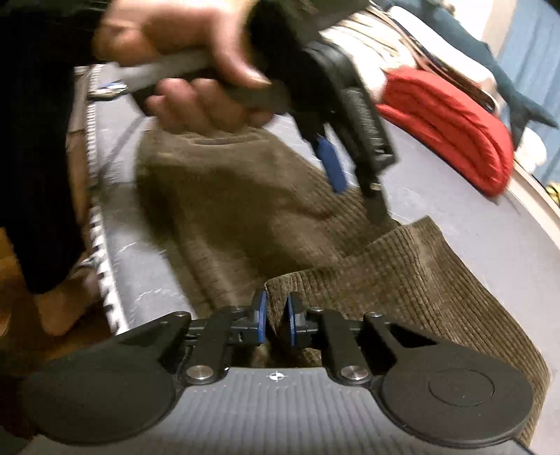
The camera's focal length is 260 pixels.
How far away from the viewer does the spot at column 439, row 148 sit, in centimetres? 76.5 centimetres
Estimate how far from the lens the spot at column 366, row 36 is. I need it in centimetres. 82.8 centimetres
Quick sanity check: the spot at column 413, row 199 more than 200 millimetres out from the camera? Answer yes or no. Yes
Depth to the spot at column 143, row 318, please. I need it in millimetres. 179 millimetres
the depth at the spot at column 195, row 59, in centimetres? 15.0 centimetres
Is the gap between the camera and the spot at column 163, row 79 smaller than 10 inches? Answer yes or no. Yes
